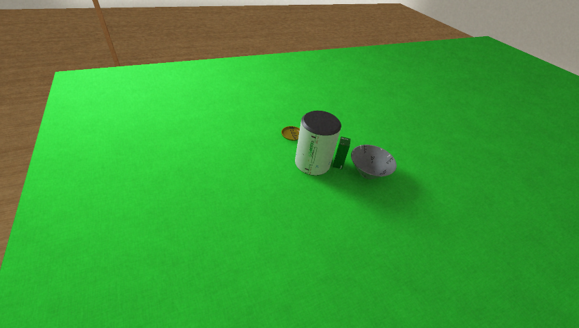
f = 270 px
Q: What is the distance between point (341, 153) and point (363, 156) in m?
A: 0.063
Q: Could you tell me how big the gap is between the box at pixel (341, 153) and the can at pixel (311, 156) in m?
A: 0.006
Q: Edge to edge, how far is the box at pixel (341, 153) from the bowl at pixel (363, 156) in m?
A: 0.008
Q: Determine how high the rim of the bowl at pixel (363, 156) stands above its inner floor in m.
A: 0.038
